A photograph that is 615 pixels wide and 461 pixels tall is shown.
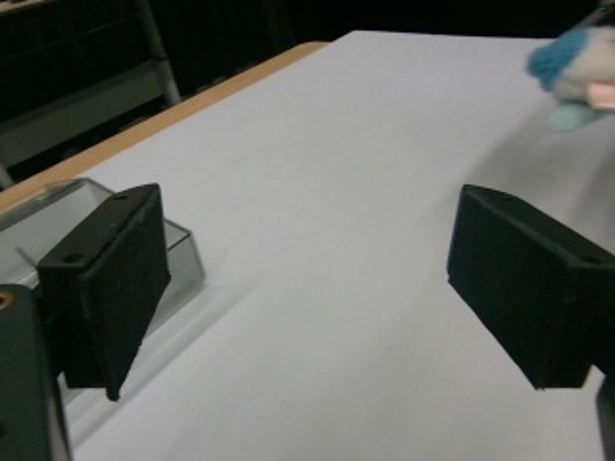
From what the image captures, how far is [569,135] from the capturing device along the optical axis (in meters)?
0.331

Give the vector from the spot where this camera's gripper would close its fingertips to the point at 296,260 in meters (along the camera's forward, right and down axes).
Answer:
(0.149, -0.009, 0.016)

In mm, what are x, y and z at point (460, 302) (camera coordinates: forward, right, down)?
(219, 78, 37)

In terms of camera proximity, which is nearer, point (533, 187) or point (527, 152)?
point (533, 187)

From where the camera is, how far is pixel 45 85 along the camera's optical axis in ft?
5.870

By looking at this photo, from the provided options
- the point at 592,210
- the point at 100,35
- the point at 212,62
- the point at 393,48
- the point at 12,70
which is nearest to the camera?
the point at 592,210

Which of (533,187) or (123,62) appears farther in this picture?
(123,62)

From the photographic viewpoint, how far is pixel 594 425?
0.543ft

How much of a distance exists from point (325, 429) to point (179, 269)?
11.1 centimetres

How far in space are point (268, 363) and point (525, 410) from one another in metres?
0.112

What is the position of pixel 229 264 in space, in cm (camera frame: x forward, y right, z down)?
(26.5, -5.0, 2.2)

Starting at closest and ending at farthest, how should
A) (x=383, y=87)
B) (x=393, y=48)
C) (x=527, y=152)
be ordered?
(x=527, y=152)
(x=383, y=87)
(x=393, y=48)

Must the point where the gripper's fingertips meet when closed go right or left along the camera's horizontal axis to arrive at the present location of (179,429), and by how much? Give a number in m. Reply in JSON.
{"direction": "left", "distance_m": 0.059}

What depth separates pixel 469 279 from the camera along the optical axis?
10.4 centimetres

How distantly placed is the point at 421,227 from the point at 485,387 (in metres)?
0.111

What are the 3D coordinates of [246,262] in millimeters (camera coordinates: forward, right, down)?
(264, -39, 20)

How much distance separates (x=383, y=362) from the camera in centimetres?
19.8

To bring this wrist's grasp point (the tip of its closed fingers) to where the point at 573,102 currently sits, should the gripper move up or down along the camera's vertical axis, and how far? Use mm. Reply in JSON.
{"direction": "up", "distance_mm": 64}

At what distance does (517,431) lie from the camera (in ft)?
0.547

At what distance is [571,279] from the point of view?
0.075 m

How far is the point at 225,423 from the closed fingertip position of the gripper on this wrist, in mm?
116

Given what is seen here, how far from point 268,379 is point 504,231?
141 millimetres

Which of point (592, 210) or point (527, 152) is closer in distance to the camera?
point (592, 210)

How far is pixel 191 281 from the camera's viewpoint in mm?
236

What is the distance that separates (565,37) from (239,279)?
0.216 m

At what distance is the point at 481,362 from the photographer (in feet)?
0.628

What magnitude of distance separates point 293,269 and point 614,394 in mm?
192
